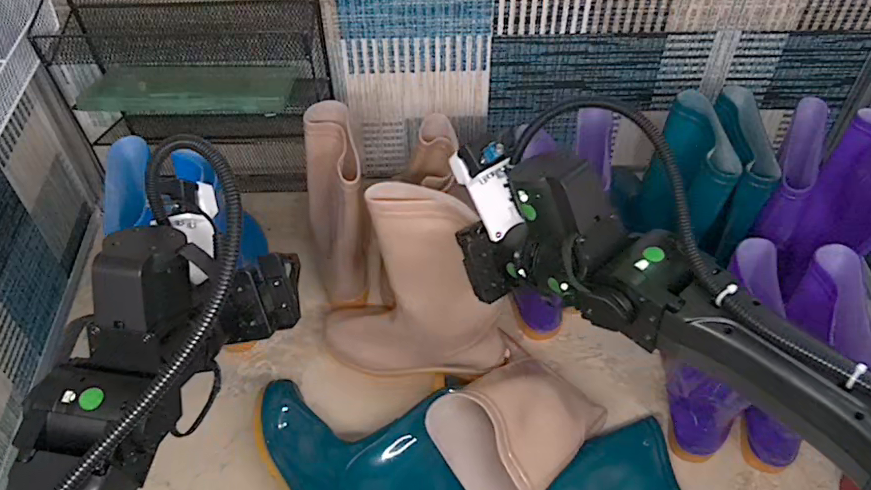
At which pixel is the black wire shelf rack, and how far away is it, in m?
(239, 64), 1.112 m
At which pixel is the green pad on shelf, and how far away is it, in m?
(115, 89), 0.997 m
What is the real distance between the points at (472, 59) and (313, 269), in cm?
38.3
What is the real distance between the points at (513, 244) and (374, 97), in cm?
54.6
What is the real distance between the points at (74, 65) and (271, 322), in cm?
67.8
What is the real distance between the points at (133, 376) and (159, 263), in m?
0.083
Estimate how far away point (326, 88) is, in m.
1.090
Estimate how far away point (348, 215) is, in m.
0.909
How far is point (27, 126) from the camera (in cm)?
106.8
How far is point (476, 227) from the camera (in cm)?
71.1
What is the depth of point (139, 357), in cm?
52.1
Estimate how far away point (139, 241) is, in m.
0.534
